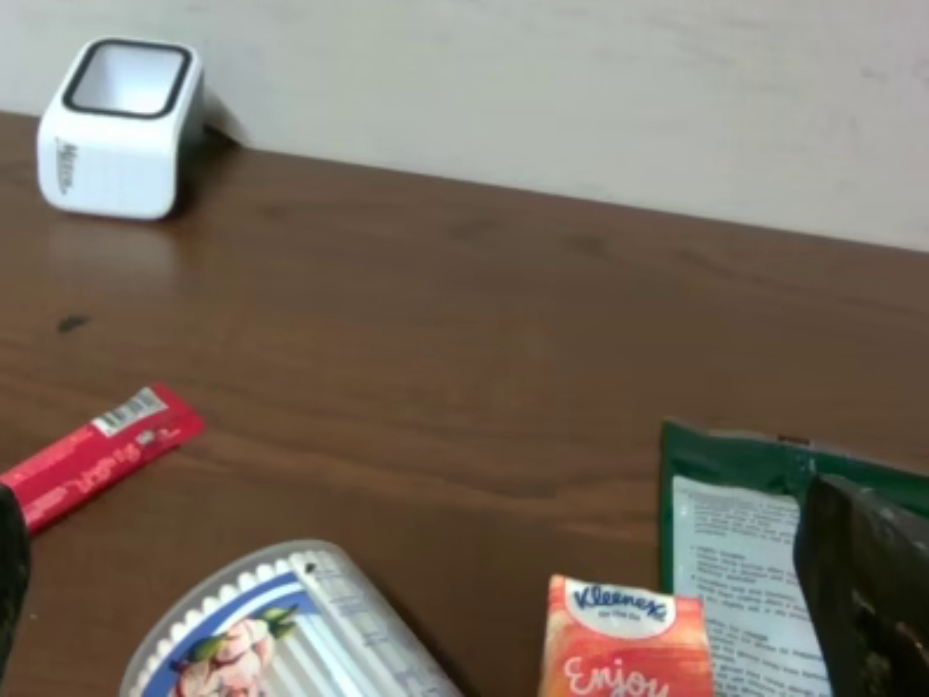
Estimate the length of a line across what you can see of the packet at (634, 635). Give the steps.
True size ≈ 4.9 cm
Edges: (547, 635), (704, 635)
Size in pixels = 704 − 547 = 157 px
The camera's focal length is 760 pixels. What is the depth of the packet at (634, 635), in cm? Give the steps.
Distance = focal length × true size / size in pixels = 760 × 4.9 / 157 = 23.7 cm
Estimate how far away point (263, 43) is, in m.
0.589
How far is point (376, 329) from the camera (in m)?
0.429
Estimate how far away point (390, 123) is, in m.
0.608
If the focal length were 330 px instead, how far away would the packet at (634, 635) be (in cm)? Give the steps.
Distance = focal length × true size / size in pixels = 330 × 4.9 / 157 = 10.3 cm
